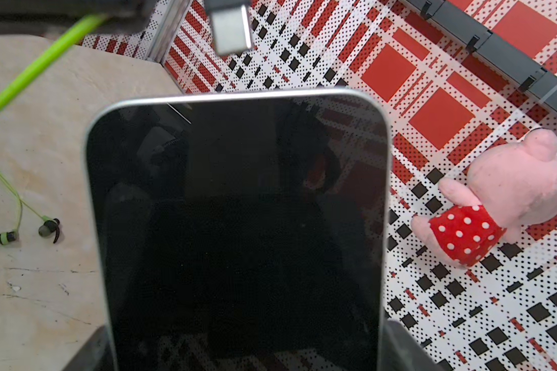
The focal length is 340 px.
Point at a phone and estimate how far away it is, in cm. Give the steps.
Location: (240, 186)
Edges: (104, 280), (381, 280)
Size in pixels = 381 - 104 = 277 px
Real size ~ 6.8 cm
Distance = focal length * real size / size in pixels = 340 * 6.8 / 277 = 8.3 cm
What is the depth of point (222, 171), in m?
0.079
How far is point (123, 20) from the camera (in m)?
0.068
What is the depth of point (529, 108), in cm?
48.1
